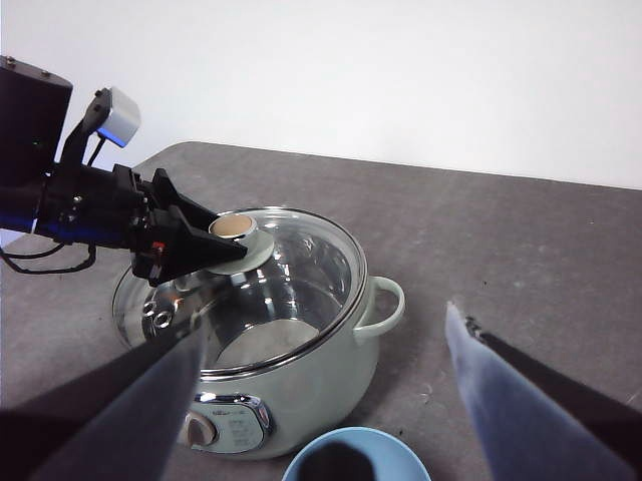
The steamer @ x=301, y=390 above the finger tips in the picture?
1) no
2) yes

1)

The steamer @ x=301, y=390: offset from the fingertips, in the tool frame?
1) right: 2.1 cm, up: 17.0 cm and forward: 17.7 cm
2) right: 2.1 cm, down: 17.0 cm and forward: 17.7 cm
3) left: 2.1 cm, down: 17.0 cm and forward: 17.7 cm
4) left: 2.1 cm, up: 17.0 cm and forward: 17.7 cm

3)

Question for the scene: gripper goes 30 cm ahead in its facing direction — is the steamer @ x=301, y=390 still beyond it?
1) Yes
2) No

2)

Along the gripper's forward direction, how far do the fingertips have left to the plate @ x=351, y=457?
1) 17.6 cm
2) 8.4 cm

1)

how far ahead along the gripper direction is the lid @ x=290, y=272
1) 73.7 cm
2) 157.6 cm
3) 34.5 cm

3)

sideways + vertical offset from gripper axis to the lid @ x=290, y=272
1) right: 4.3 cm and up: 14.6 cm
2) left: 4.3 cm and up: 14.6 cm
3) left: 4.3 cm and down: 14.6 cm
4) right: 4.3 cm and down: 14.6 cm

3)

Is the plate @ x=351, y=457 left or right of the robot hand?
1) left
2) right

2)

